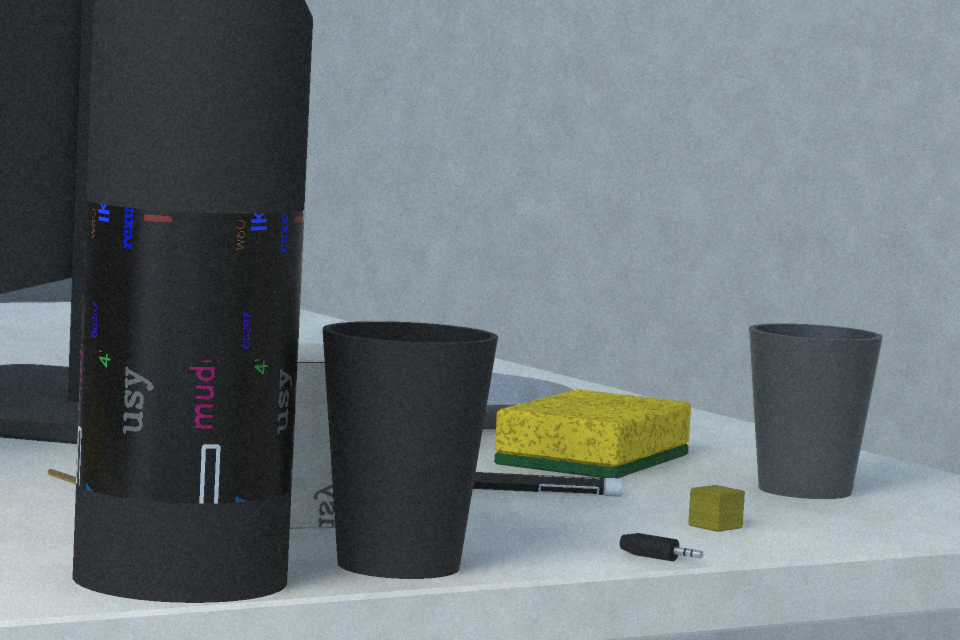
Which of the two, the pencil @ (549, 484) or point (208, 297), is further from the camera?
pencil @ (549, 484)

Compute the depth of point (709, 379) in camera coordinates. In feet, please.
15.6

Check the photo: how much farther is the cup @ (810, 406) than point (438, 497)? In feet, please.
0.8

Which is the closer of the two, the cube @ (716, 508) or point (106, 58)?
point (106, 58)

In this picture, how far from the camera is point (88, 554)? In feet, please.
3.6

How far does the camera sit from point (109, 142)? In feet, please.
3.5

